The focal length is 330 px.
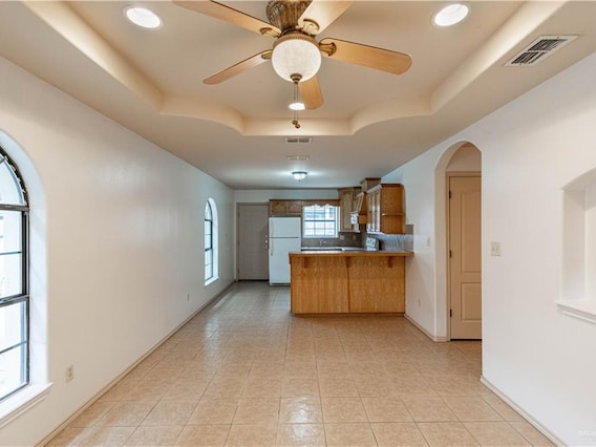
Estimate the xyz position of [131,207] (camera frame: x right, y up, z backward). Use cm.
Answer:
(-161, 16, -326)

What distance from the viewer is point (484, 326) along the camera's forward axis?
2.90m

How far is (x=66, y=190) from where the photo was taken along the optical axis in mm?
2360

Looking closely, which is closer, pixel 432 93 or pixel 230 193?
pixel 432 93

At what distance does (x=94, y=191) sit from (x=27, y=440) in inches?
66.1

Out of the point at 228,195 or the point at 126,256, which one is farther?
the point at 228,195

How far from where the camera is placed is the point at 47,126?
2198mm

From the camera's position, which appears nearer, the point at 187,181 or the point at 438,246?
the point at 438,246

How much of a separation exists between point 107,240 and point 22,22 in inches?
67.3

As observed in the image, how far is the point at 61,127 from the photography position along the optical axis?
2321 mm

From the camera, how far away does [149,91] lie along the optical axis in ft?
8.53

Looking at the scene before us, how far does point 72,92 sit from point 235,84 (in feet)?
3.69

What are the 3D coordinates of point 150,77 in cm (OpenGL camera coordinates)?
(-109, 109, -250)

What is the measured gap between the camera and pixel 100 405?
102 inches

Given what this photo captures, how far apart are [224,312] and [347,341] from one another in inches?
90.6

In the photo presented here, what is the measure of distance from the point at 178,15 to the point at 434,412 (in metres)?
3.04

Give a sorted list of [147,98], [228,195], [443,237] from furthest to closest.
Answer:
[228,195] → [443,237] → [147,98]

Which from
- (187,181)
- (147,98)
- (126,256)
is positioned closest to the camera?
(147,98)

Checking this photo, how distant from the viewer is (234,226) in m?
8.39

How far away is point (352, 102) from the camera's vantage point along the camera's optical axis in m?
2.99

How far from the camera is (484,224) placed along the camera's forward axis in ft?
9.48

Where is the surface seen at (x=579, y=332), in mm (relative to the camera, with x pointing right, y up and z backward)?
(1631, -629, -1907)

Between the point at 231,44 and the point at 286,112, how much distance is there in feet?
4.08
